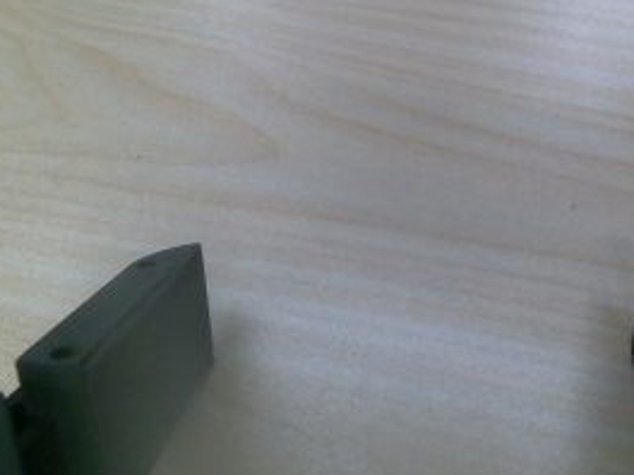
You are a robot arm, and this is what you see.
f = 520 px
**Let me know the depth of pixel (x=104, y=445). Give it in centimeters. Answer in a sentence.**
I'd estimate 6.3 centimetres.

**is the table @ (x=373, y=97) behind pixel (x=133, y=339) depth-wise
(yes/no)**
Yes

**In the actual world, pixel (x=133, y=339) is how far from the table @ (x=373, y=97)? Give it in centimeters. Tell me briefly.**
roughly 8.8 centimetres

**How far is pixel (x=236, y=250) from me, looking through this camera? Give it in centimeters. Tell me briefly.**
Depth: 11.6 centimetres.

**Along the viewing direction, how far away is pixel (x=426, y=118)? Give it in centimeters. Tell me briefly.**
Depth: 12.8 centimetres.

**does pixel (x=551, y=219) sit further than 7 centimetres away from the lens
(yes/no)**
Yes

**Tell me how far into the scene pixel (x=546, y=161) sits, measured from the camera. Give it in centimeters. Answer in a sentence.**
I'd estimate 11.9 centimetres.

